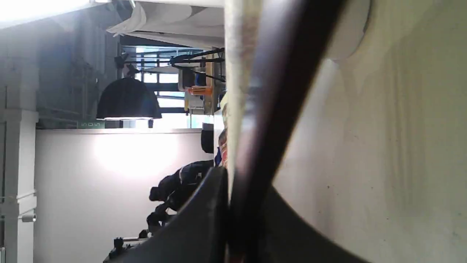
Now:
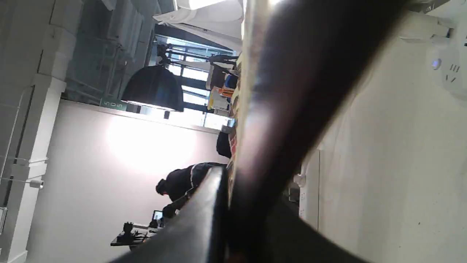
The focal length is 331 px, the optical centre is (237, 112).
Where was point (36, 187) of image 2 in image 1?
[30, 221]
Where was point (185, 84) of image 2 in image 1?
[160, 90]
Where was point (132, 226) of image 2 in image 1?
[123, 241]
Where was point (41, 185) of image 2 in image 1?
[33, 219]
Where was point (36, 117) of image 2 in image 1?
[15, 153]
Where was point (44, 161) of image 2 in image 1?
[33, 194]
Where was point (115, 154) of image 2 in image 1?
[103, 173]
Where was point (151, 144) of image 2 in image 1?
[137, 156]
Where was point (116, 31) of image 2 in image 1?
[80, 50]
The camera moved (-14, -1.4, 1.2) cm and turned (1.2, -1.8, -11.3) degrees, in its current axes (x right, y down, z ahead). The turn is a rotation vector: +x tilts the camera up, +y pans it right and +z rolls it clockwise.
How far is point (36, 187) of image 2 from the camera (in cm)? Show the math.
In image 1: (30, 221)
Lens distortion: small
Without the rotation = (30, 221) rotated by (-1.2, 1.8, 11.3) degrees = (25, 185)
Shift in x = 25 - 36 = -11 px
Pixels from centre = 25 - 237 = -212 px
Depth = (focal length × move right - pixels from centre × move ahead) / shift = (331 × (-14) - (-212) × 1.2) / (-11) = (-4634 - (-254.4)) / (-11) = -4379.6 / (-11) = 398.1 cm
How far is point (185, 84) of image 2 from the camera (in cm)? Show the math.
In image 1: (160, 90)
Lens distortion: small
Without the rotation = (160, 90) rotated by (-1.2, 1.8, 11.3) degrees = (176, 84)
Shift in x = 176 - 185 = -9 px, too small to triangulate
Depth ≈ 461.7 cm
